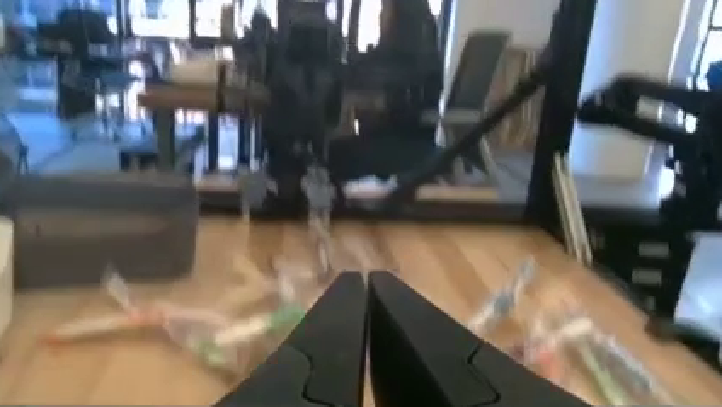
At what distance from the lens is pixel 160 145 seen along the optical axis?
81.60 inches

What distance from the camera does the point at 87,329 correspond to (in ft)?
1.471

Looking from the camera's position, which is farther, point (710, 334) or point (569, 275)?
point (569, 275)

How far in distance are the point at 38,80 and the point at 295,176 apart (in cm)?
372.9

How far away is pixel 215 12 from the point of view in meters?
3.410

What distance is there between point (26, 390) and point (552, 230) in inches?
26.20

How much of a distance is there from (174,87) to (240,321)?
1.735 m

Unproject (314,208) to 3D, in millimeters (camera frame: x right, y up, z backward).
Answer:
(-66, -7, -753)

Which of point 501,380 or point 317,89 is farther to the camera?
point 317,89

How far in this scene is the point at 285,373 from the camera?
6.4 cm

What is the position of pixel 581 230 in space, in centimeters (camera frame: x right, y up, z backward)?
(28.5, -3.5, -73.7)

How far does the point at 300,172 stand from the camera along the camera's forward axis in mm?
752

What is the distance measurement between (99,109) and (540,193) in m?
3.569

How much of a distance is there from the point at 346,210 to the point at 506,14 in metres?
3.431

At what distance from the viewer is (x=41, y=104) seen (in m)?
3.691

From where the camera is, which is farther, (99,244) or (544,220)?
(544,220)

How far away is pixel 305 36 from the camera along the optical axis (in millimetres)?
582

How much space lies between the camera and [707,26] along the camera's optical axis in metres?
4.028

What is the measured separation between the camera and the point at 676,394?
1.480 ft

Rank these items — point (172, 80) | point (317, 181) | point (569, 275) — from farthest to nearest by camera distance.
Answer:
point (172, 80), point (317, 181), point (569, 275)

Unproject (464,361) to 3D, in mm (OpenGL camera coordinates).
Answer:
(13, -20, -69)

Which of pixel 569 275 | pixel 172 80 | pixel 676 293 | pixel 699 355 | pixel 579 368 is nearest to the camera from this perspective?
pixel 579 368

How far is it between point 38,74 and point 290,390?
14.259 feet
